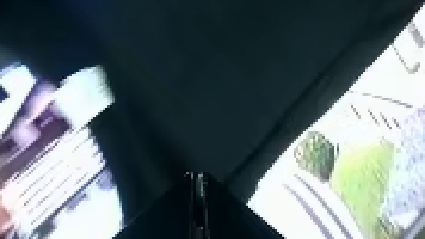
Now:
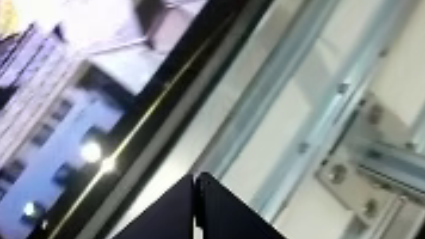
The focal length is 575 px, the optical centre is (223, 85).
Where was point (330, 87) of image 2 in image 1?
out of view
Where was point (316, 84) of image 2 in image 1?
out of view
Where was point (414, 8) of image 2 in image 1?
out of view
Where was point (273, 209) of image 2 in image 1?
out of view
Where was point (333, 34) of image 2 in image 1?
out of view
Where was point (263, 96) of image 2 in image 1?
out of view
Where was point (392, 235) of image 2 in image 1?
out of view
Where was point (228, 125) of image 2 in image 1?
out of view
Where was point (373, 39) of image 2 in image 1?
out of view
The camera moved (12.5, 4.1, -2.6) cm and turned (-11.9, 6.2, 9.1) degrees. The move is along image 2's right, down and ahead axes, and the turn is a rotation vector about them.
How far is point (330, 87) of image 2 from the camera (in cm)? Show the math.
Match in image 1: out of view, so can't triangulate
Depth by eye ≈ 50.9 cm
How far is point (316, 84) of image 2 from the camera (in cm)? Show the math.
Match in image 1: out of view, so can't triangulate
Depth by eye ≈ 50.0 cm
